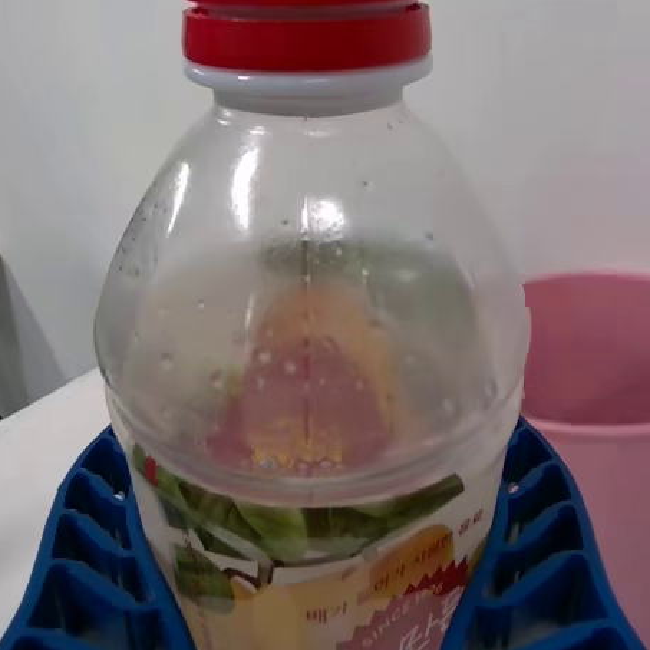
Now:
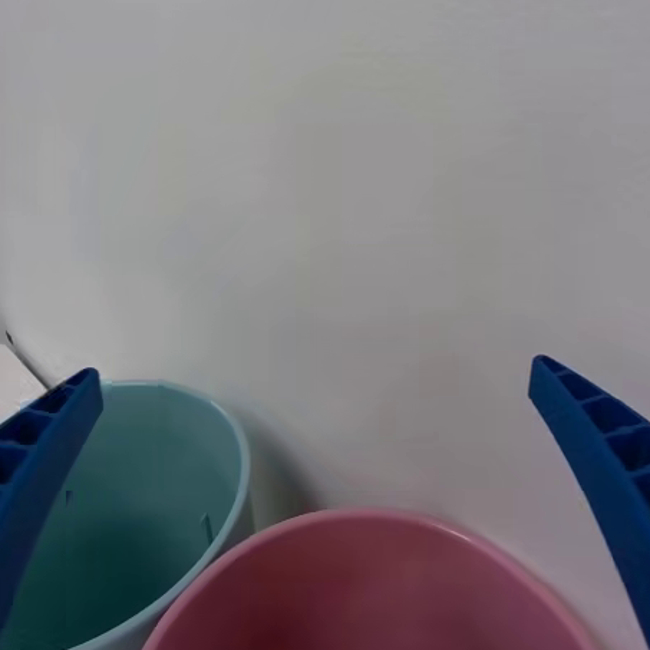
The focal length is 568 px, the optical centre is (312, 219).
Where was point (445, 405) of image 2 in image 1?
[577, 191]
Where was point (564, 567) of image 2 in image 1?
out of view
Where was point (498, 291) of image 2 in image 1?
[602, 97]
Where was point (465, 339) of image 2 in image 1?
[585, 137]
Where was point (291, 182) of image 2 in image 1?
[449, 84]
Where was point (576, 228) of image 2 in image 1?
[642, 40]
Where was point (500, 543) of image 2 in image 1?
[629, 274]
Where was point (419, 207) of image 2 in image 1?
[544, 65]
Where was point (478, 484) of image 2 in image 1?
[608, 238]
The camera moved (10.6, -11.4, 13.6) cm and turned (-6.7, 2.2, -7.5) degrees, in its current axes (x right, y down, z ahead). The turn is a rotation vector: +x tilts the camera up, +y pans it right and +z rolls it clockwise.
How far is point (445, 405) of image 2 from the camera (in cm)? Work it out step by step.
Match in image 1: (577, 191)
Lens distortion: small
Without the rotation = (577, 191) rotated by (6.7, -2.2, 7.5) degrees = (559, 158)
Disparity in y = 158 - 405 = -247 px
Pixels from centre = 158 - 219 = -61 px
Depth = (focal length * move down - pixels from centre * move ahead) / disparity = (568 * (-11.4) - (-61) * 13.6) / (-247) = (-6475.2 - (-829.6)) / (-247) = -5645.6 / (-247) = 22.9 cm
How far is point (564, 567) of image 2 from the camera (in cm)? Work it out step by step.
Match in image 1: out of view, so can't triangulate
Estimated depth ≈ 20.7 cm
